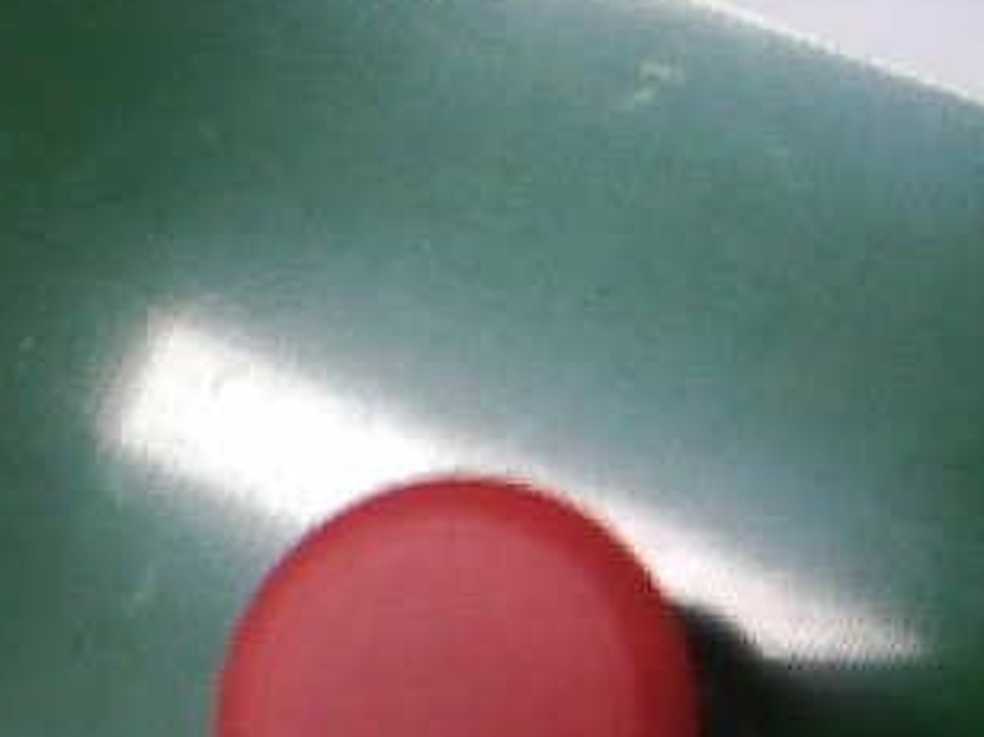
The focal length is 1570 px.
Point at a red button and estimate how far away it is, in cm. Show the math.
Location: (459, 687)
Endpoints: (219, 730), (697, 730)
Size in pixels = 697 - 219 = 478 px
Physical size ≈ 3.3 cm
Depth = focal length · physical size / size in pixels = 1570 · 3.3 / 478 = 10.8 cm
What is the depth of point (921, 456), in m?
0.190
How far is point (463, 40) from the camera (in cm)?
20.6
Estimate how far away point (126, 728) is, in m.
0.202
